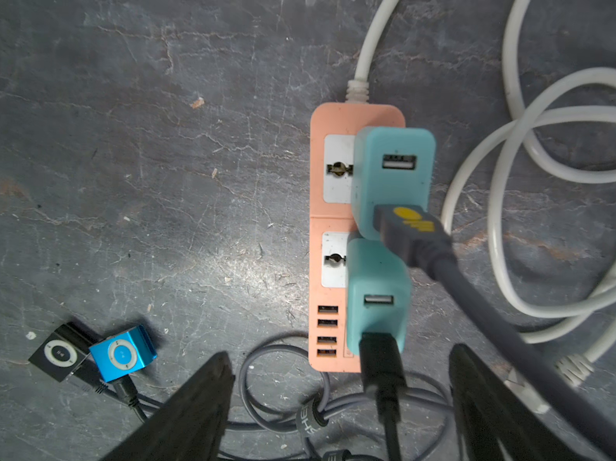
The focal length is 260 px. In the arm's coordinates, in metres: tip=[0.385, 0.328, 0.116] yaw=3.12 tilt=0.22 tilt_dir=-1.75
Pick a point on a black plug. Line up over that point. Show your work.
Black plug: at (384, 381)
Spot straight below the gripper: (333, 286)
Offset right in the picture ≈ 0.017 m
Offset up in the picture ≈ -0.002 m
Picture right, in the arm's axes = (cos(yaw), sin(yaw)) = (cos(3.12), sin(3.12)) = (-1.000, 0.022)
Picture up, in the arm's axes = (-sin(yaw), cos(yaw)) = (-0.022, -1.000)
Move = offset right × picture right + offset up × picture up = 0.017 × (-1.000, 0.022) + (-0.002) × (-0.022, -1.000) = (-0.017, 0.002) m
Target = tip + move = (0.385, 0.328) + (-0.017, 0.002) = (0.368, 0.330) m
Length of the move = √((-0.017)² + 0.002²) = 0.017 m
Already lined up (within 0.02 m)? 0.017 < 0.02, so yes
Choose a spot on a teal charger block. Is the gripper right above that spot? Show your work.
Teal charger block: at (378, 281)
Spot straight below the gripper: (333, 286)
Offset right in the picture ≈ 0.017 m
Offset up in the picture ≈ 0.026 m
Picture right, in the arm's axes = (cos(yaw), sin(yaw)) = (cos(3.12), sin(3.12)) = (-1.000, 0.022)
Picture up, in the arm's axes = (-sin(yaw), cos(yaw)) = (-0.022, -1.000)
Move = offset right × picture right + offset up × picture up = 0.017 × (-1.000, 0.022) + 0.026 × (-0.022, -1.000) = (-0.018, -0.026) m
Target = tip + move = (0.385, 0.328) + (-0.018, -0.026) = (0.367, 0.302) m
Length of the move = √((-0.018)² + (-0.026)²) = 0.032 m
Lined up (within 0.02 m)? 0.032 ≥ 0.02, so no
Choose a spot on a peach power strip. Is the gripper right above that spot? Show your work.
Peach power strip: at (337, 120)
Spot straight below the gripper: (333, 286)
Offset right in the picture ≈ 0.001 m
Offset up in the picture ≈ 0.089 m
Picture right, in the arm's axes = (cos(yaw), sin(yaw)) = (cos(3.12), sin(3.12)) = (-1.000, 0.022)
Picture up, in the arm's axes = (-sin(yaw), cos(yaw)) = (-0.022, -1.000)
Move = offset right × picture right + offset up × picture up = 0.001 × (-1.000, 0.022) + 0.089 × (-0.022, -1.000) = (-0.003, -0.089) m
Target = tip + move = (0.385, 0.328) + (-0.003, -0.089) = (0.382, 0.239) m
Length of the move = √((-0.003)² + (-0.089)²) = 0.089 m
Lined up (within 0.02 m)? 0.089 ≥ 0.02, so no
